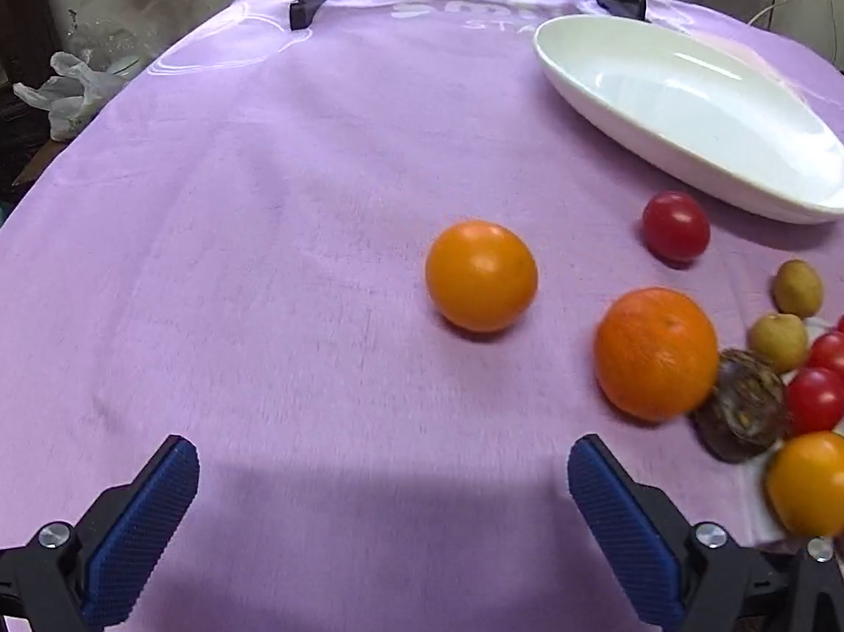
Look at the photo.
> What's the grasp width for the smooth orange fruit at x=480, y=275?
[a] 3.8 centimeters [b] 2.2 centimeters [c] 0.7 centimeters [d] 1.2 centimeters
[a]
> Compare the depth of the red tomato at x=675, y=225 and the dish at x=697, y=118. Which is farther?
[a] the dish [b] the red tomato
[a]
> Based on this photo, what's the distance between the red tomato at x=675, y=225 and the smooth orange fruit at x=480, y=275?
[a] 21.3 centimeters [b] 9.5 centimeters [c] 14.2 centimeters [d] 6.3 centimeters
[b]
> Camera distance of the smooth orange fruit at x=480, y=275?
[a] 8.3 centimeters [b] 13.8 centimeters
[b]
